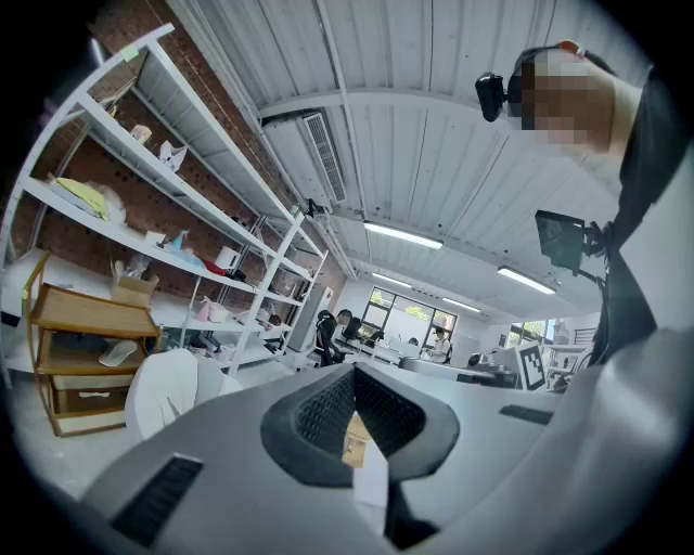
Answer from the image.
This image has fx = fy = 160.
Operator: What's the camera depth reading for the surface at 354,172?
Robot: 2.03 meters.
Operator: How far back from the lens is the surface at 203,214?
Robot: 1.12 meters.
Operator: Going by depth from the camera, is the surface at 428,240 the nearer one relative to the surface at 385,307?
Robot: Yes.
